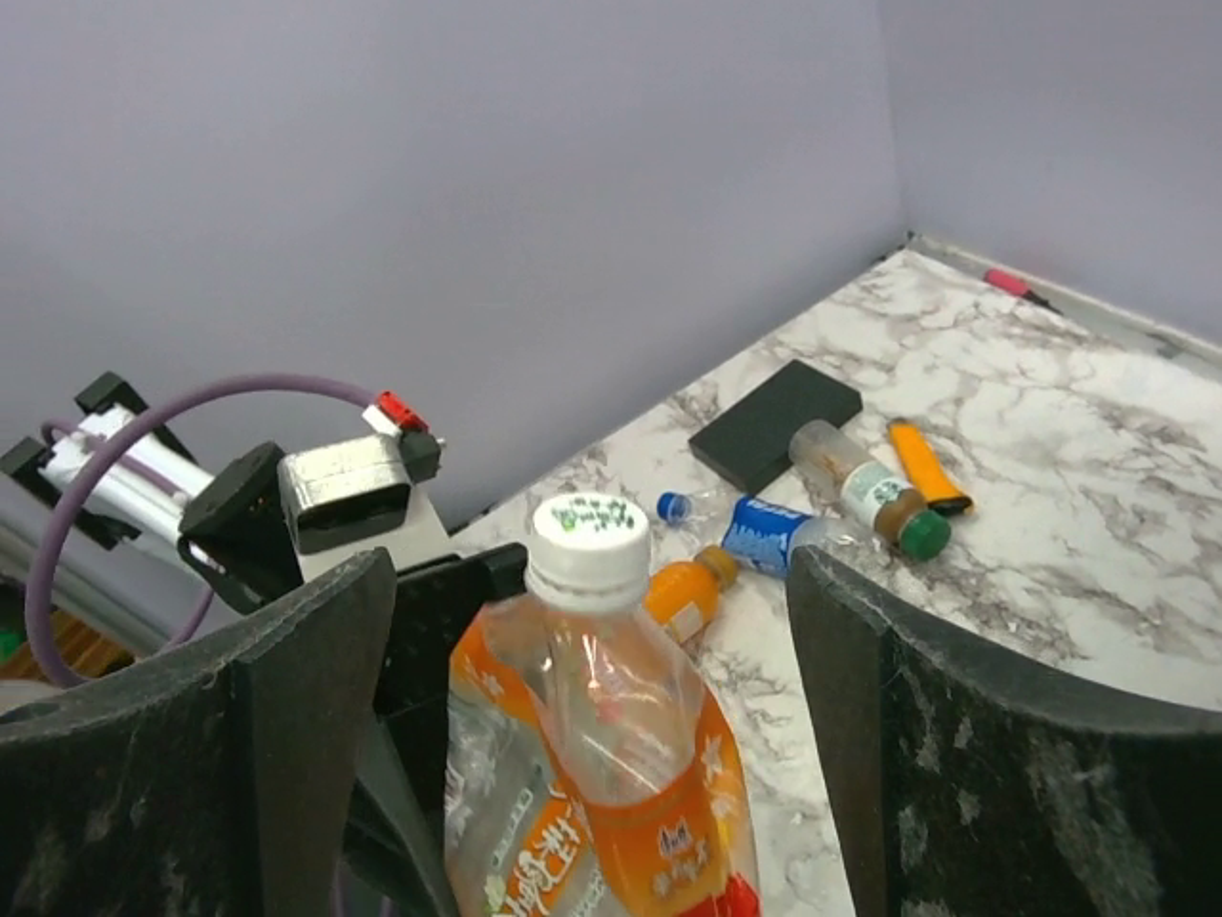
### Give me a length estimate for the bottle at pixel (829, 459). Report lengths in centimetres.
approximately 17.5 centimetres

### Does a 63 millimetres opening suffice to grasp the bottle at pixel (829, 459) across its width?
yes

